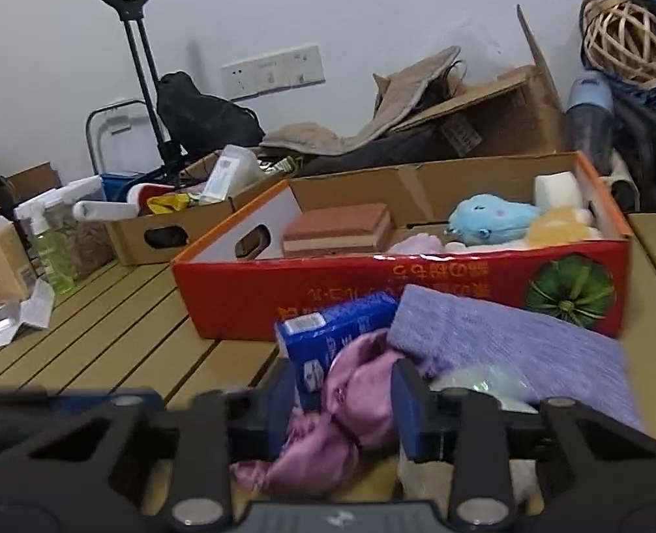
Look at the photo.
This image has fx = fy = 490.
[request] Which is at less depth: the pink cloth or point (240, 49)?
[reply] the pink cloth
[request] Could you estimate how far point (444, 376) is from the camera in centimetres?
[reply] approx. 20.3 cm
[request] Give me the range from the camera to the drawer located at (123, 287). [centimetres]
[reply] not in frame
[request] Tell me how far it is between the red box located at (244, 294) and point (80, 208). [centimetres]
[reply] approx. 31.9 cm
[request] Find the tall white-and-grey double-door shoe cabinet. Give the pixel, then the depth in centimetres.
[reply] not in frame
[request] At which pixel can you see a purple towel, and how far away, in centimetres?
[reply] (511, 339), 21.7 cm
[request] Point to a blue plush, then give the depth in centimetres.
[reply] (492, 219), 40.7 cm
